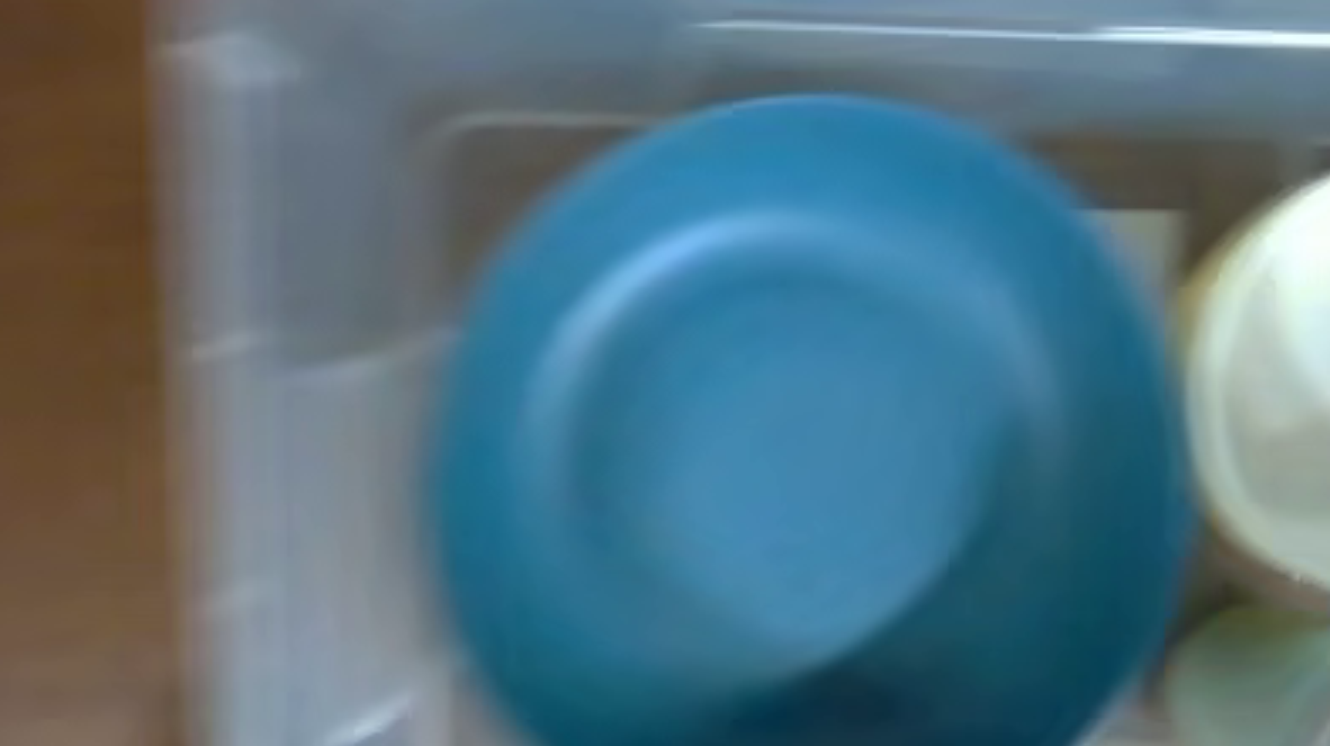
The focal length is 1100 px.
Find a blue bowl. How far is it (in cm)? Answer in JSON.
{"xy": [811, 477], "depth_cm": 33.4}
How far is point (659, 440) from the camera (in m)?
0.33
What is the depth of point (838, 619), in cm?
33.5
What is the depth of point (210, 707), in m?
0.35
